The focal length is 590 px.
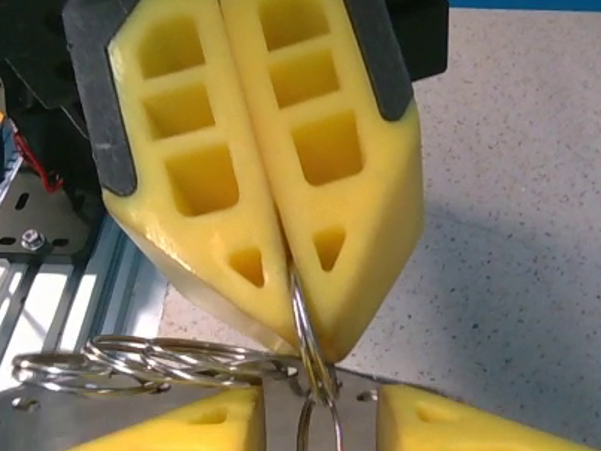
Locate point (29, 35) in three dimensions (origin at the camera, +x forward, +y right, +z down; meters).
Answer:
(0.120, -0.057, -0.040)

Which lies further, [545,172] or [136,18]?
[545,172]

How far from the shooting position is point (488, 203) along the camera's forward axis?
41.8 cm

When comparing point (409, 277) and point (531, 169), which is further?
point (531, 169)

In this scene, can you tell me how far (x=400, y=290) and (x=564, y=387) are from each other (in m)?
0.108

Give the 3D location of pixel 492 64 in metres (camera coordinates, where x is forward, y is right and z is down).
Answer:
(0.532, 0.179, -0.149)

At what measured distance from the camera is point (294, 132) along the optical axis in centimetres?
9.0

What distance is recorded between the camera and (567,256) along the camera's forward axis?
0.388 meters

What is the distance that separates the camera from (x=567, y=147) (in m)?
0.459

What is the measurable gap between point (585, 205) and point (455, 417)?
390 millimetres

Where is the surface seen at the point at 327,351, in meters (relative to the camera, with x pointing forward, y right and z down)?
(0.089, 0.004, 0.019)

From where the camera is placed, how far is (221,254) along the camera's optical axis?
88 millimetres

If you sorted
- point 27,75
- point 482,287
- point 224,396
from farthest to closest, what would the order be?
point 482,287 → point 27,75 → point 224,396

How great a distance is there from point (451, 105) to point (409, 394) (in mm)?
440

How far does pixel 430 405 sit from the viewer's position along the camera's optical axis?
0.083m

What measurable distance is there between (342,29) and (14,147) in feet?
1.367

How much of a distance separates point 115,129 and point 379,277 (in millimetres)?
48

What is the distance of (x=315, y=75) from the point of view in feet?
0.309

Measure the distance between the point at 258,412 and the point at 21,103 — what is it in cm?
32.6

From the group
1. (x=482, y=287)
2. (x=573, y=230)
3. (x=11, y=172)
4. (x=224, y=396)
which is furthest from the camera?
(x=11, y=172)

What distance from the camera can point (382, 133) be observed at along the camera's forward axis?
0.292 feet

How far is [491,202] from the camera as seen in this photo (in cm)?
42.0

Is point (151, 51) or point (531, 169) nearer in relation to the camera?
point (151, 51)
